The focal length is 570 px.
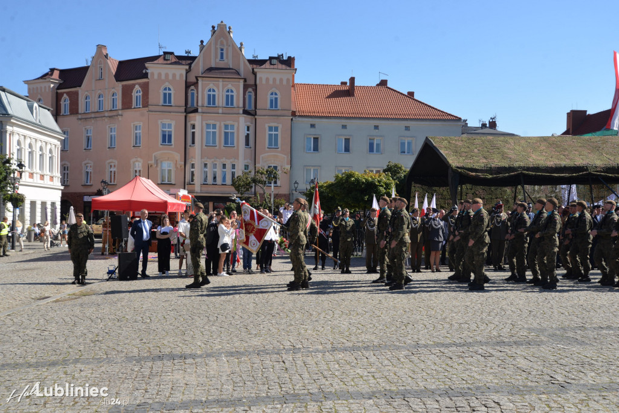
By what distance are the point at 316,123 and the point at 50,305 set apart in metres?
44.2

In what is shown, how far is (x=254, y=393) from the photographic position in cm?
523

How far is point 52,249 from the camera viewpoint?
1212 inches

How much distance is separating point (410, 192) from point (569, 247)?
10.1 metres

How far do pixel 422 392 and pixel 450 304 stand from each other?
5.15 meters

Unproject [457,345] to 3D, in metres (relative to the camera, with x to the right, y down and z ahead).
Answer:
(1.81, 1.70, 6.98)

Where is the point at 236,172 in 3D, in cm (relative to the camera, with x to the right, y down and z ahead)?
(-662, -305, 5159)

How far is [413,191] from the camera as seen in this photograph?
2608 centimetres

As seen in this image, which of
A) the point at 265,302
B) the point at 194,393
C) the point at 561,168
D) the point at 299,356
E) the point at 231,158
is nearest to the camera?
the point at 194,393

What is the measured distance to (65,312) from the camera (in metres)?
9.71

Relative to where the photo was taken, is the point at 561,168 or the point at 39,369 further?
the point at 561,168

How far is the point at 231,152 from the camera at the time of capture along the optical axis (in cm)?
5150

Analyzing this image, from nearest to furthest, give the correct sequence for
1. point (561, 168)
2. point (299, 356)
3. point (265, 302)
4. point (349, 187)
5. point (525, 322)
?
point (299, 356), point (525, 322), point (265, 302), point (561, 168), point (349, 187)

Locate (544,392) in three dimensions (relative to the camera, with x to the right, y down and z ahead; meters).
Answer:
(2.14, 1.70, 5.21)

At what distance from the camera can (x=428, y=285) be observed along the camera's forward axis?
43.2 ft

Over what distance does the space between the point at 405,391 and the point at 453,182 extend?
14825mm

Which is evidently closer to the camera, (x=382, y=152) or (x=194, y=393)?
(x=194, y=393)

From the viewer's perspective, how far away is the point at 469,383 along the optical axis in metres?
5.49

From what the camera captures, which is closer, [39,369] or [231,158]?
[39,369]

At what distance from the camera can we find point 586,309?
9.66 m

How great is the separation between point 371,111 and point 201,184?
17.5 metres

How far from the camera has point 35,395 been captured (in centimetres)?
518

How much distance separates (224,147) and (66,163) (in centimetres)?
1685
